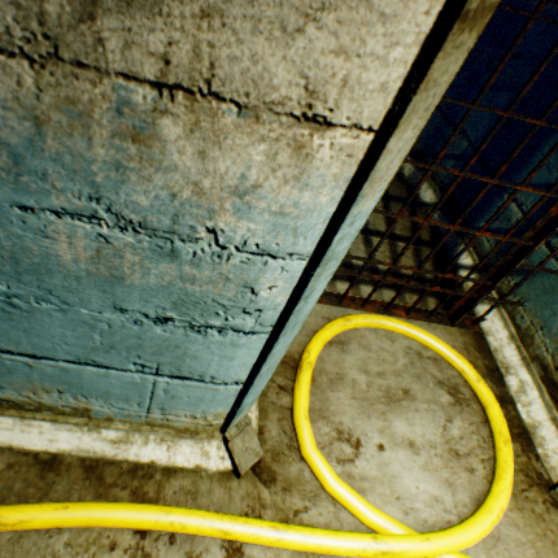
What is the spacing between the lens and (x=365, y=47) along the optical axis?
625 millimetres

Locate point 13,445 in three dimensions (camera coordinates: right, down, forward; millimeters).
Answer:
(-1064, 661, 1599)

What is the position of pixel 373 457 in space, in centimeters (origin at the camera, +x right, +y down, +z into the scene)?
(43, 84, 213)

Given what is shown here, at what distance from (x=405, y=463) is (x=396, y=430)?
0.52 feet

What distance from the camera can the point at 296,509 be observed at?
6.11 ft

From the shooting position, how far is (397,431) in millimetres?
2263

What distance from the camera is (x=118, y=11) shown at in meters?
0.56

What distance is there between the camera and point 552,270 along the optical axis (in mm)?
2519

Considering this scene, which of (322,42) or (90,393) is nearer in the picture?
(322,42)

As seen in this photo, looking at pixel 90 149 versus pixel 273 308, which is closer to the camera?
pixel 90 149

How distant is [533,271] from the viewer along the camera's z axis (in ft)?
8.21

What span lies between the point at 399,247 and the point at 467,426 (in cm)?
135

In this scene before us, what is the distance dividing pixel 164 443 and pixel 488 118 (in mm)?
3148

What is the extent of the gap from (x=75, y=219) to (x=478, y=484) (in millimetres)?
2248

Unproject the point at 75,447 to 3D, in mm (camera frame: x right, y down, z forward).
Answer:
(-831, 677, 1656)

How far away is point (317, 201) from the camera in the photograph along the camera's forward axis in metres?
0.86

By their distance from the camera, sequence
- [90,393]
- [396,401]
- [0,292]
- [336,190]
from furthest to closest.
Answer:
[396,401], [90,393], [0,292], [336,190]

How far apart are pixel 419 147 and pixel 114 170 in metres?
3.68

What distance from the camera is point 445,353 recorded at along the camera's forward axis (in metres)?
2.66

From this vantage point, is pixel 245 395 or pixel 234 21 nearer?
pixel 234 21

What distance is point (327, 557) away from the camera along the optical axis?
1791 mm

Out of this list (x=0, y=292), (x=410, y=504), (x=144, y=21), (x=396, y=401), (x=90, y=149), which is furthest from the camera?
(x=396, y=401)

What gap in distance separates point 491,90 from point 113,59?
3.35 m
